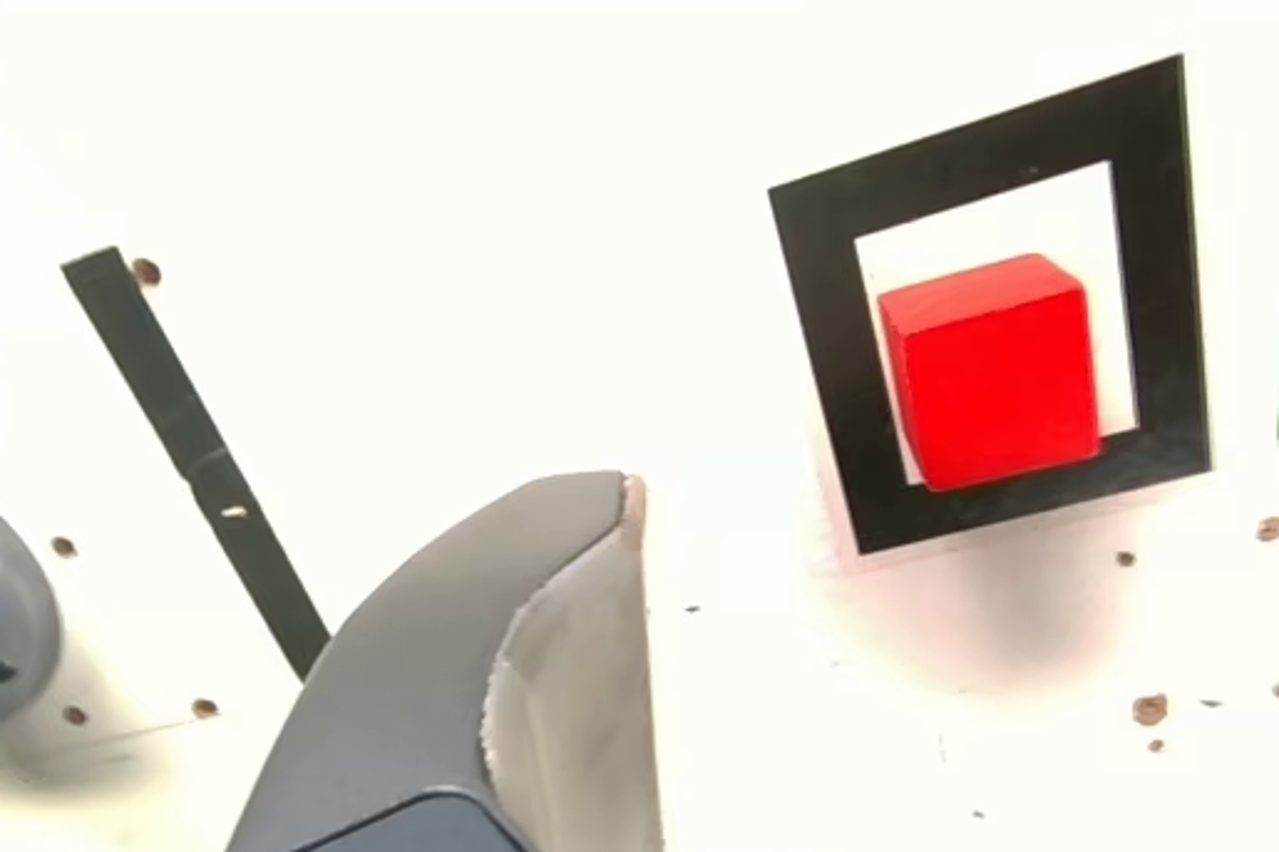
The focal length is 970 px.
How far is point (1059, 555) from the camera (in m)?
0.281
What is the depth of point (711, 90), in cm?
23.3
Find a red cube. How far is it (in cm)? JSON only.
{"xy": [992, 348], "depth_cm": 21.6}
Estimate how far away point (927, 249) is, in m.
0.245
